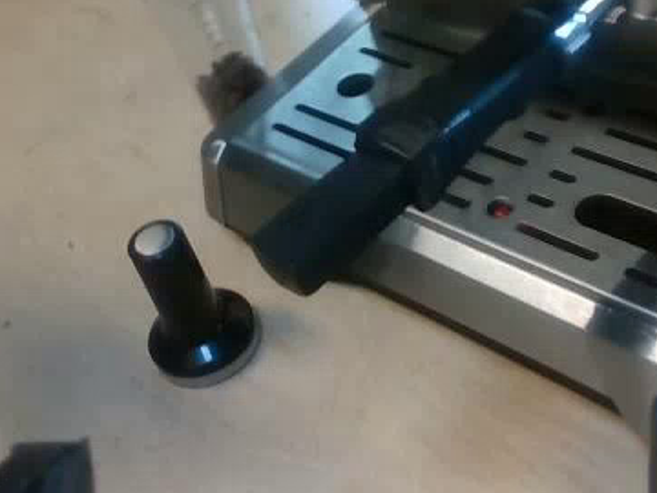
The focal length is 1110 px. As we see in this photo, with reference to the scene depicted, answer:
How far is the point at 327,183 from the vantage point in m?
0.325

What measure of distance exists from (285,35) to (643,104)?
0.270 meters

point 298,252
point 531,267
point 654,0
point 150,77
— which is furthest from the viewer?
point 150,77

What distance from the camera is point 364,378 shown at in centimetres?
47.5

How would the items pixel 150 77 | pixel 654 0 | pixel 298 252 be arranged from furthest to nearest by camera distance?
1. pixel 150 77
2. pixel 654 0
3. pixel 298 252

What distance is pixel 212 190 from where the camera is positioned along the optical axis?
0.533 m

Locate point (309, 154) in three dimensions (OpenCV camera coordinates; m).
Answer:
(-0.009, -0.041, 0.499)

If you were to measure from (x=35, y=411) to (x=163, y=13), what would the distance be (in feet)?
0.666

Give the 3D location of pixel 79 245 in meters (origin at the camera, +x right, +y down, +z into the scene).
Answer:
(-0.130, 0.000, 0.584)

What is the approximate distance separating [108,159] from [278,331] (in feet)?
0.598

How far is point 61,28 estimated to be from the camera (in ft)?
2.449

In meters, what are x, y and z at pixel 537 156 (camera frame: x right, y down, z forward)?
(0.087, -0.038, 0.462)

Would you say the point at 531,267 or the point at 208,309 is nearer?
the point at 531,267

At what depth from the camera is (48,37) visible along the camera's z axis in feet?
2.431

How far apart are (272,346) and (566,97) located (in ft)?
0.556

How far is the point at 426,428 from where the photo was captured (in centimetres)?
45.0

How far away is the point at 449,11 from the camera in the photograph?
535 millimetres

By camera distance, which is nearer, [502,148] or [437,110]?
[437,110]

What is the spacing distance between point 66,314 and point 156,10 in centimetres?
15.7

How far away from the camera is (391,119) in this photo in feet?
1.081

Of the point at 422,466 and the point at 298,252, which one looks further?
the point at 422,466

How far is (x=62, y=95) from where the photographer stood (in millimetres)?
688

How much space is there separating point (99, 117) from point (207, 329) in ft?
0.733
